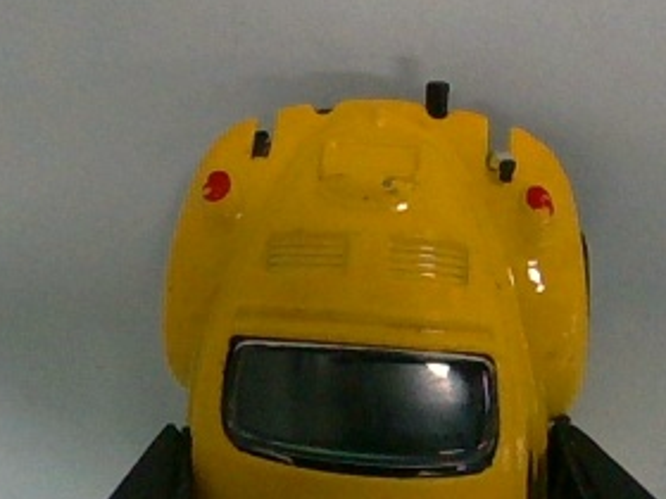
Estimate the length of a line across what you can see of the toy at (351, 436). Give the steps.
Real size ≈ 3.3 cm
Opposite edges: (193, 436), (545, 436)
Apparent size = 545 - 193 = 352 px
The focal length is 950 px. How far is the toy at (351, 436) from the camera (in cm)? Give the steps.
Distance from the camera = focal length × real size / apparent size = 950 × 3.3 / 352 = 8.9 cm
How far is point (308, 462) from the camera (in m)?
0.085
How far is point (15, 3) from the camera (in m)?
0.121
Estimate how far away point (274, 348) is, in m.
0.086
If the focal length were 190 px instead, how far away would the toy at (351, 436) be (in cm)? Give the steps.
Distance from the camera = focal length × real size / apparent size = 190 × 3.3 / 352 = 1.8 cm
